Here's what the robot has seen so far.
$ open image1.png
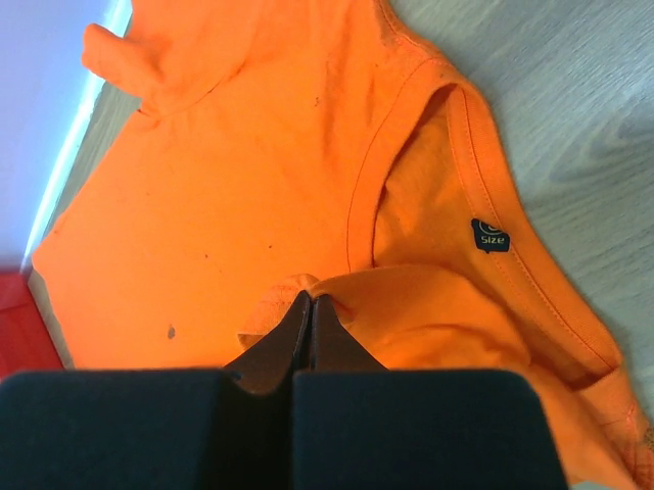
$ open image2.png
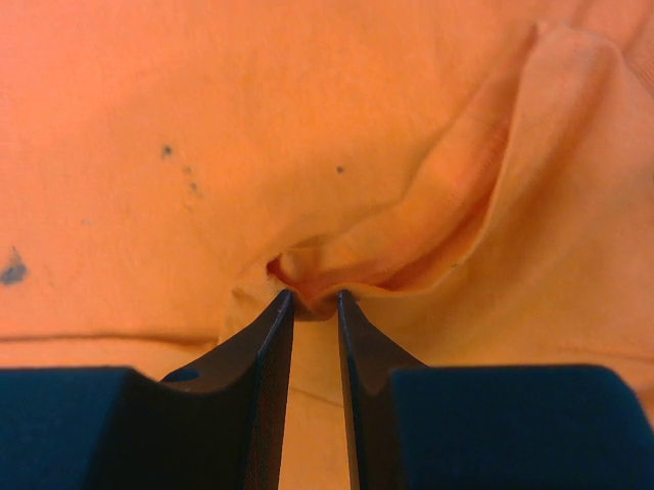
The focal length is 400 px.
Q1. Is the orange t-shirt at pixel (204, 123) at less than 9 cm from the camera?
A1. no

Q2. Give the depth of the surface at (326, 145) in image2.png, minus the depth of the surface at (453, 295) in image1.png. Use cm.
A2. -4.5

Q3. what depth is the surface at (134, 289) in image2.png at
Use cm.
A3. 18.7

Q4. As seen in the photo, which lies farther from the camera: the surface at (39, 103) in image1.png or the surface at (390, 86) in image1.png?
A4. surface at (39, 103) in image1.png

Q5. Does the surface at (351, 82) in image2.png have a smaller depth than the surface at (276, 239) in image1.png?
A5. yes

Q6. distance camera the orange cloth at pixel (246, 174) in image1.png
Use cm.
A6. 28.1

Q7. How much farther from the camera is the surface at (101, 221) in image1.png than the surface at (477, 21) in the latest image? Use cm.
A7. 28.8

